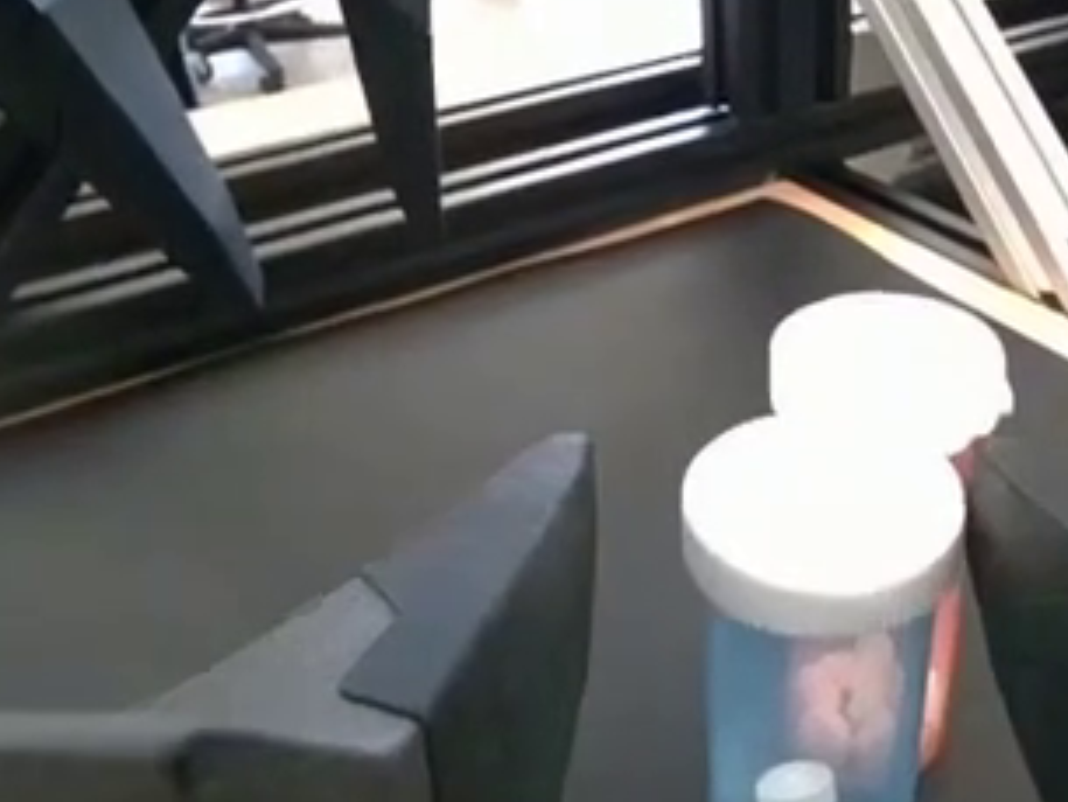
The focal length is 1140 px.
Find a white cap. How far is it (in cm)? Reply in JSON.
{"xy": [817, 509], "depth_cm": 10.6}
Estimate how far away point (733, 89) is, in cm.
32.0
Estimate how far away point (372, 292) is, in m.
0.274
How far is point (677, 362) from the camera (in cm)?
24.6
